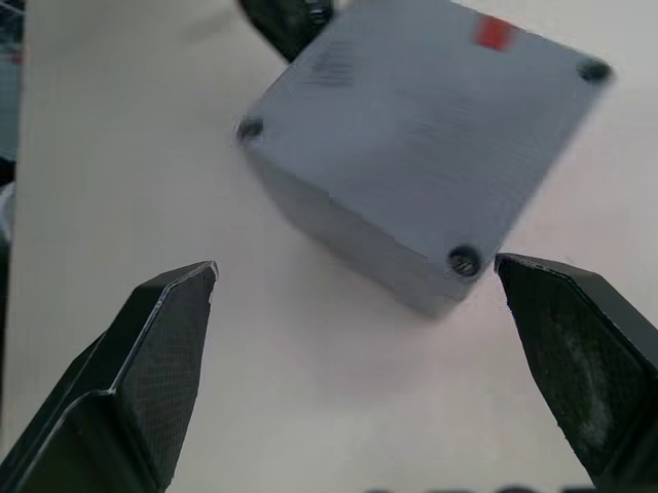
For my depth test, please say which of pixel column 591, row 435 and pixel column 419, row 242 is the farther object.
A) pixel column 419, row 242
B) pixel column 591, row 435
A)
How far does pixel column 520, row 75 lie from the point of view of this shot?
A) 11.7cm
B) 6.3cm
C) 3.4cm
D) 21.7cm
A)
please estimate depth for pixel column 421, row 76
A) 18.0cm
B) 8.1cm
C) 5.4cm
D) 12.1cm
D)
Give an estimate of the distance between pixel column 419, row 242 and pixel column 421, row 76.
A) 7.6cm
B) 5.4cm
B)
Give me the range from the camera to pixel column 573, row 76.
A) 39.2cm
B) 21.2cm
C) 11.4cm
D) 6.2cm
C)
How far apart are pixel column 591, row 435 and pixel column 520, row 75 in real space, point to point?
A) 17.6cm
B) 9.7cm
C) 2.9cm
D) 5.3cm
B)
Looking at this photo, what's the depth of pixel column 278, row 93?
A) 7.8cm
B) 4.9cm
C) 12.5cm
D) 20.1cm
C)
